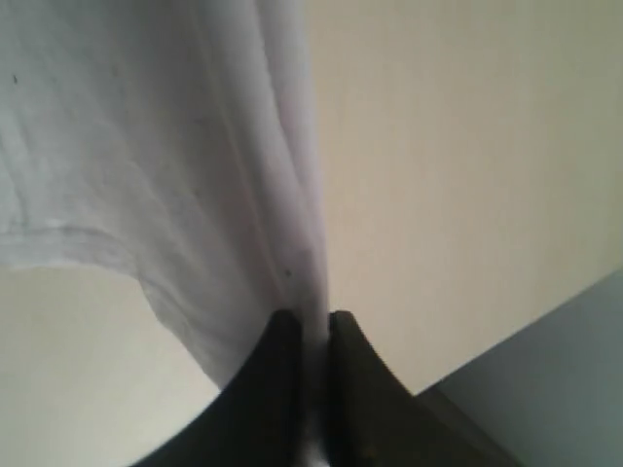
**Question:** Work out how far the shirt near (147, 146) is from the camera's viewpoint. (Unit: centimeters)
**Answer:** The shirt near (147, 146) sits about 24.7 cm away.

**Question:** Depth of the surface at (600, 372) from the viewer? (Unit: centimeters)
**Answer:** I'd say 68.3 cm.

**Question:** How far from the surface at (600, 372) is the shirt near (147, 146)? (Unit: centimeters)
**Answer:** Best guess: 70.7 cm.

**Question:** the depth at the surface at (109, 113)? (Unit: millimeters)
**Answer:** Roughly 240 mm.

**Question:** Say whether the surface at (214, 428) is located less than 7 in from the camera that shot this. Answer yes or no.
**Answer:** yes

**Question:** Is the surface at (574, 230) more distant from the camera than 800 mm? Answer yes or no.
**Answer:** no

